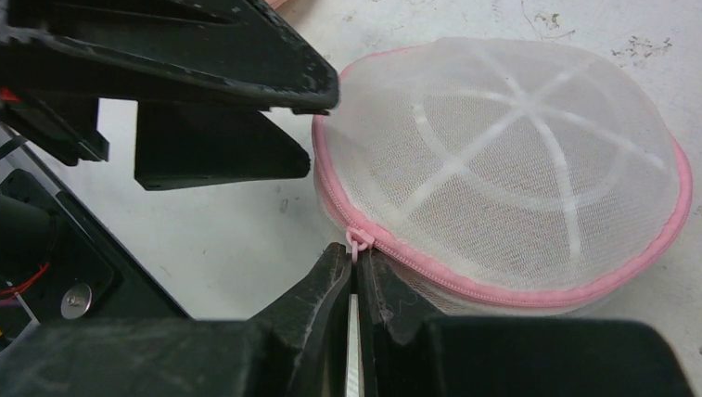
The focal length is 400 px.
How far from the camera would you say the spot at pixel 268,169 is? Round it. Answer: 19 cm
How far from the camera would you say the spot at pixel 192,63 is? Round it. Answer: 11 cm
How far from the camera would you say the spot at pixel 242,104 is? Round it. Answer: 12 cm
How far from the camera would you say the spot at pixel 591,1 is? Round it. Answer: 31 cm
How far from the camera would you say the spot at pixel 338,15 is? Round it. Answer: 38 cm
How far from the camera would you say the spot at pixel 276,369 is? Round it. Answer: 5 cm
